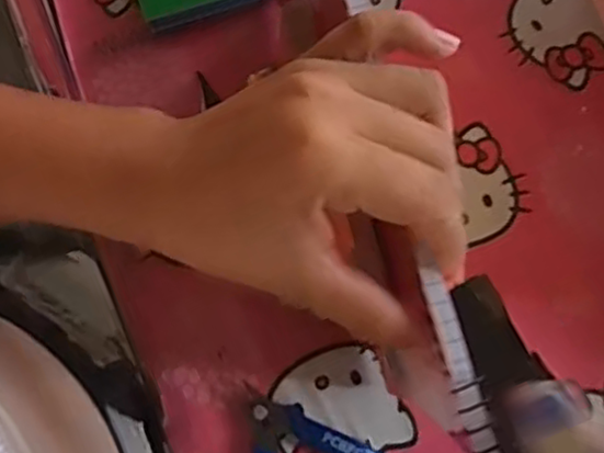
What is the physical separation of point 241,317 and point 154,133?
0.211 meters

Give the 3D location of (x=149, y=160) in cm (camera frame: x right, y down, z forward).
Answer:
(-5.2, -2.3, 24.6)

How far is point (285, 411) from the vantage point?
444 mm

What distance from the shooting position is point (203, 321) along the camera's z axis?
1.455 feet

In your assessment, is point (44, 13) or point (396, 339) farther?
point (44, 13)

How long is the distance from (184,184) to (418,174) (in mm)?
75

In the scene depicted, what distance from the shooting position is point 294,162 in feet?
0.709

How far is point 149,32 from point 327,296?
276mm

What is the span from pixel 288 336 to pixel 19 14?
26.8 centimetres

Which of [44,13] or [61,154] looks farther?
[44,13]

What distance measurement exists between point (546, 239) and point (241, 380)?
203 mm

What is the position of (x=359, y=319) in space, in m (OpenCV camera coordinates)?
(0.018, 0.030, 0.249)

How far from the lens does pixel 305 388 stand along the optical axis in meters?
0.447

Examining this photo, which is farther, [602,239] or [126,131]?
[602,239]

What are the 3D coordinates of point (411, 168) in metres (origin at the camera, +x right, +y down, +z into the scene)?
(0.033, -0.018, 0.224)

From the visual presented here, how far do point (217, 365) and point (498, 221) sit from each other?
7.60 inches

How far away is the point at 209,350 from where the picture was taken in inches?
17.45

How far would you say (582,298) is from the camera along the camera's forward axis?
462 mm

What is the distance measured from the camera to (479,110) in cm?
47.4

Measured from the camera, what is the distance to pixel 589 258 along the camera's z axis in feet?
1.534

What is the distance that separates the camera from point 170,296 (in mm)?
442
